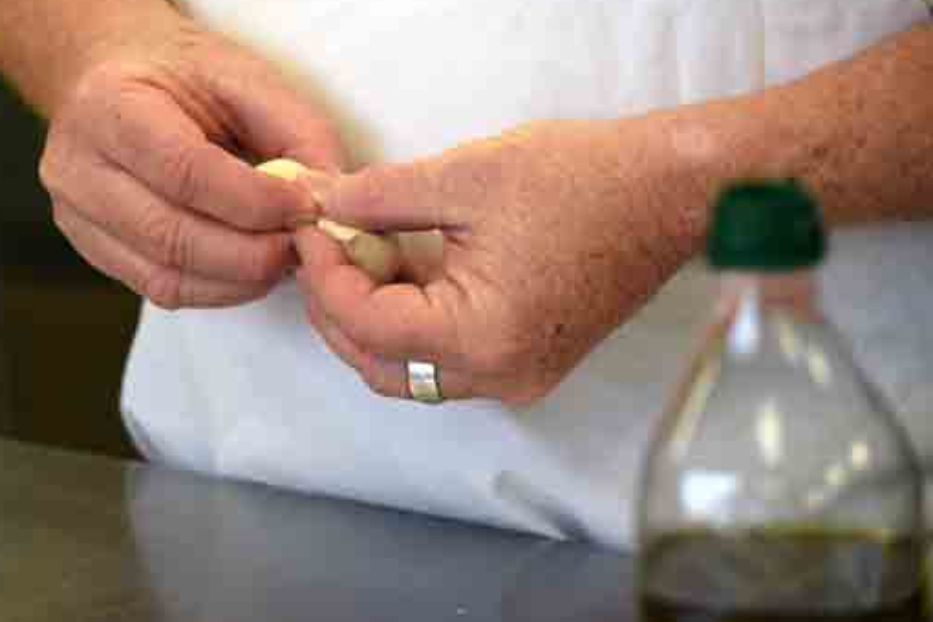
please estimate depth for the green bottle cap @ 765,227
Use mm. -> It's roughly 843 millimeters from the lens.
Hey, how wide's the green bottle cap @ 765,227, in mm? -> It's about 32 millimeters across.
